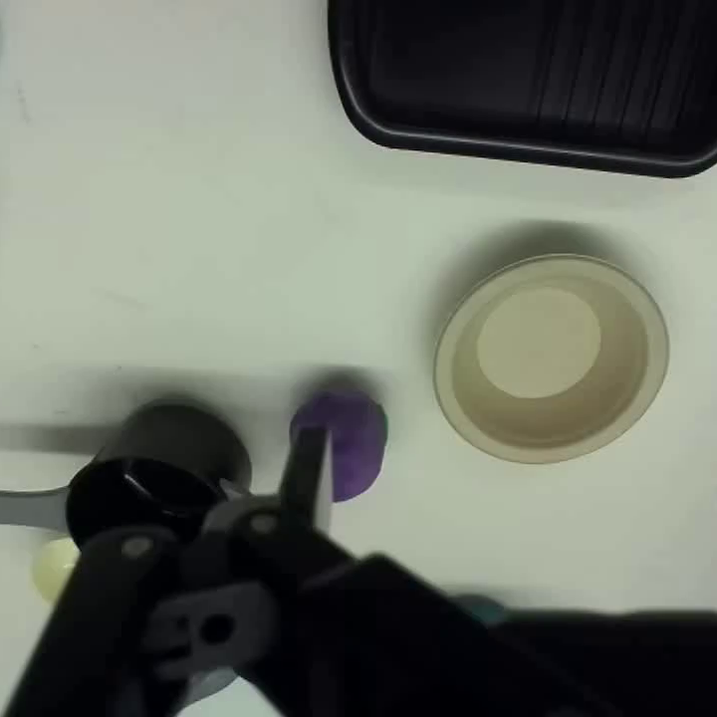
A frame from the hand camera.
From the viewpoint of this photo, the purple plushie at pixel (x=343, y=411) is 49.6 cm away.
The width across the white bowl at pixel (x=551, y=361) works out to 15.4 cm.
The distance from the camera to the white bowl at pixel (x=551, y=361) is 52.7 cm.
As the crow flies, the purple plushie at pixel (x=343, y=411) to the white bowl at pixel (x=551, y=361) is 15.6 cm.
